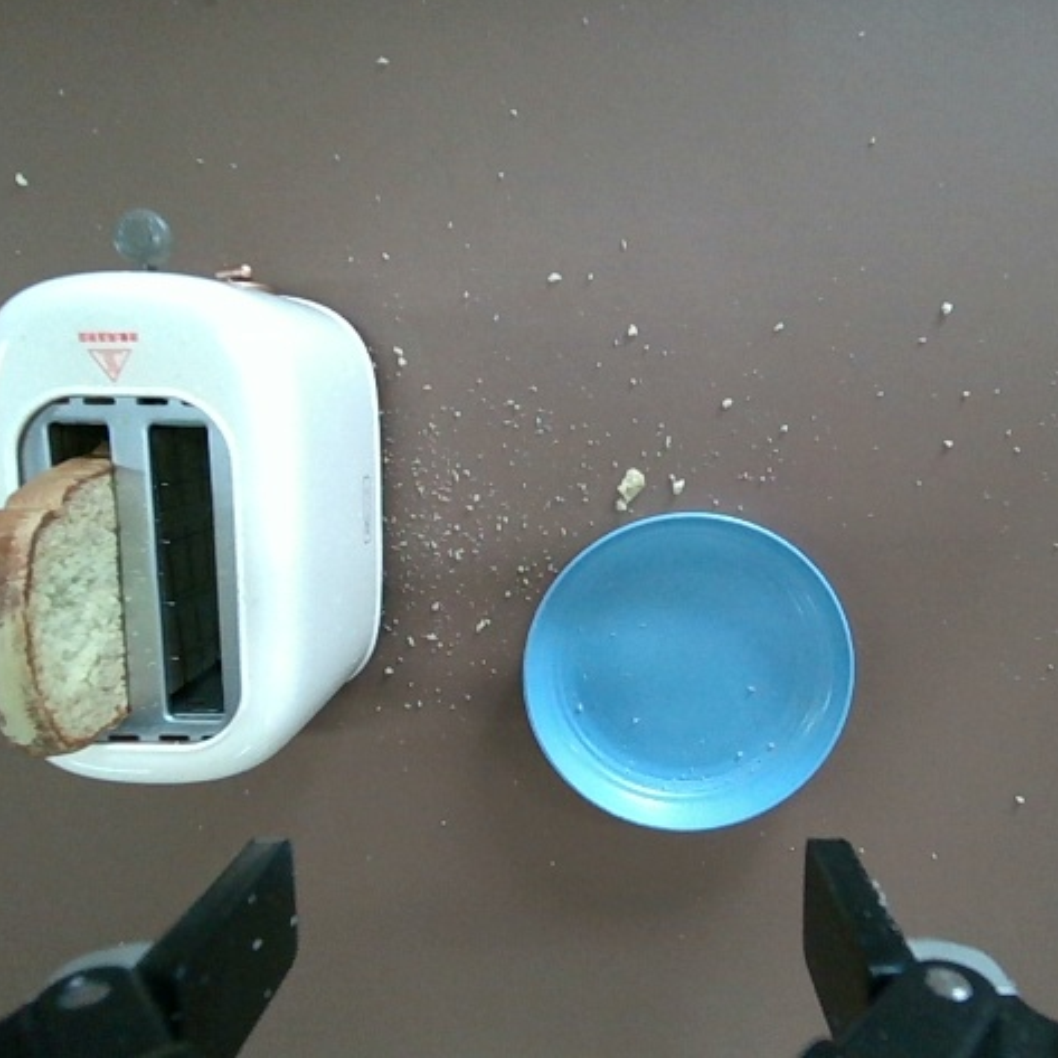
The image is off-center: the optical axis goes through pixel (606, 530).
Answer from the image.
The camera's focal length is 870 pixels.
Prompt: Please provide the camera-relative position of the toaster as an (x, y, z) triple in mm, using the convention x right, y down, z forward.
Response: (-154, -55, 353)

